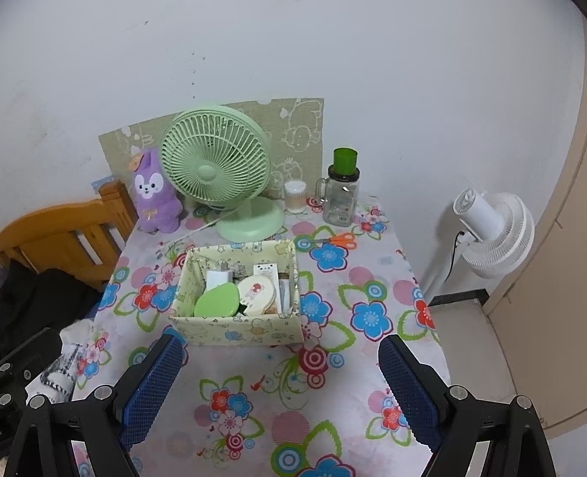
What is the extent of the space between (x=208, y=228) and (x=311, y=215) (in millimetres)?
270

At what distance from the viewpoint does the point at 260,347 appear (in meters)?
0.416

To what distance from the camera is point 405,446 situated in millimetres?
275

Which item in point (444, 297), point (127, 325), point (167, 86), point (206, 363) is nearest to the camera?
point (206, 363)

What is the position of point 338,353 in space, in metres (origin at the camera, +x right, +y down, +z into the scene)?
(0.077, 0.190, 0.405)

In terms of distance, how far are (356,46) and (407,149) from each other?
32.2cm

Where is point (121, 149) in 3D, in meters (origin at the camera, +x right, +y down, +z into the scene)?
(-0.463, -0.259, 0.577)

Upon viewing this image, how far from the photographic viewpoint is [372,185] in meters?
0.745

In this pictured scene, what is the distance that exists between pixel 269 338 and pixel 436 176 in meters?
0.699

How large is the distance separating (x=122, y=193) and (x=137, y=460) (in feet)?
2.191

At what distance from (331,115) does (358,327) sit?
1.614ft

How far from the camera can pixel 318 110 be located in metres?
0.590

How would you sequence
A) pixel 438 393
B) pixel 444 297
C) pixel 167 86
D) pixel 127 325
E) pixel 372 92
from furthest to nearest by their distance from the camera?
pixel 444 297, pixel 372 92, pixel 167 86, pixel 127 325, pixel 438 393

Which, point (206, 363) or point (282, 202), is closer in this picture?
point (206, 363)

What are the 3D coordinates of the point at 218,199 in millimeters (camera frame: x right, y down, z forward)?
(-146, -79, 494)

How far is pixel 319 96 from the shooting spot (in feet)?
1.850

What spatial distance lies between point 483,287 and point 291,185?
52.61 inches

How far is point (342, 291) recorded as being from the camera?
0.502 metres

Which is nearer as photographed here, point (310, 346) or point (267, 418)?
point (267, 418)

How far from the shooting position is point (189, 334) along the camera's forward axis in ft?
1.237

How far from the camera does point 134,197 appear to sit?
26.83 inches

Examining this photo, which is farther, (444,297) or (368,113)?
(444,297)

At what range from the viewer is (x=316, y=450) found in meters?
0.285
